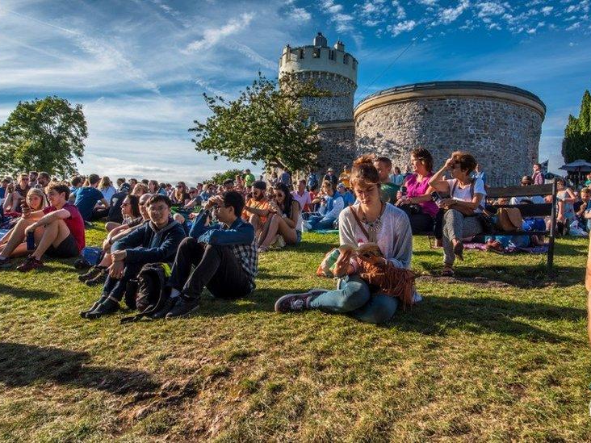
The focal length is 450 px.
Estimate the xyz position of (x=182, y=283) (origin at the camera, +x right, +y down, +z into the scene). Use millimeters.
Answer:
(-1189, 652, 4701)

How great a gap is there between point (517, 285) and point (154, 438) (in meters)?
4.48

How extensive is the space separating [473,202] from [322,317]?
8.96ft

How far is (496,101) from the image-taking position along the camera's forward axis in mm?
21678

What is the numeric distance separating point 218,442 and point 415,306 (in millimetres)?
2526

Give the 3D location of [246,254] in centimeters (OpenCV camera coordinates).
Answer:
(-54, 37, 498)

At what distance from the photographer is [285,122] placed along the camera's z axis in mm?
30645

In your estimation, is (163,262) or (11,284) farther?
(11,284)

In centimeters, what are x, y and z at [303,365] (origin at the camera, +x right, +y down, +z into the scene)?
(6, 101, 314)

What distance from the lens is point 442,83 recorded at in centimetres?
2169

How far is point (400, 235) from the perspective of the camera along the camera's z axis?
4091 millimetres

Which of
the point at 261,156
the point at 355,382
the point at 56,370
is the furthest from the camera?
the point at 261,156

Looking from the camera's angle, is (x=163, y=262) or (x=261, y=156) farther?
(x=261, y=156)

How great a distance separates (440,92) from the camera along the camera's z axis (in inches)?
854

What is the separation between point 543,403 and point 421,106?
2153cm

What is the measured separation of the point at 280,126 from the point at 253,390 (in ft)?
94.1

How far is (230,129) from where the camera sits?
3160 cm

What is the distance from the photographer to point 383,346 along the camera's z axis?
340 centimetres

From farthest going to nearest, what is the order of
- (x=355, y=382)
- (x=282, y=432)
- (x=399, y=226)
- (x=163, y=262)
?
(x=163, y=262) → (x=399, y=226) → (x=355, y=382) → (x=282, y=432)

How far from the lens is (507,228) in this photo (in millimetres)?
5711

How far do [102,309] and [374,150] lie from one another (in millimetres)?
21084

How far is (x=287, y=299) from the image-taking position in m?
4.35

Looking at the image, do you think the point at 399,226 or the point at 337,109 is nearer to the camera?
the point at 399,226
